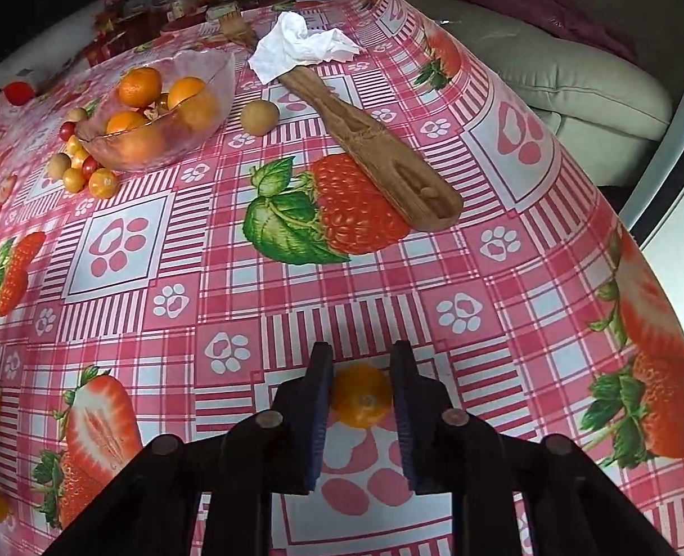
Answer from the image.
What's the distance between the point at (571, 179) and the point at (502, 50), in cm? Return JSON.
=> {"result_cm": 54.2}
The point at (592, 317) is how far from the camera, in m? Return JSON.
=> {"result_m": 0.111}
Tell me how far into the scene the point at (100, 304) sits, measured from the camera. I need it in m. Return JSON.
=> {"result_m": 0.153}
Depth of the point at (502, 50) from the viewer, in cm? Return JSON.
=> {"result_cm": 47.1}
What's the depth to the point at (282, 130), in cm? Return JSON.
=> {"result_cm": 22.0}
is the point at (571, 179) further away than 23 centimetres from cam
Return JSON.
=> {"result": false}
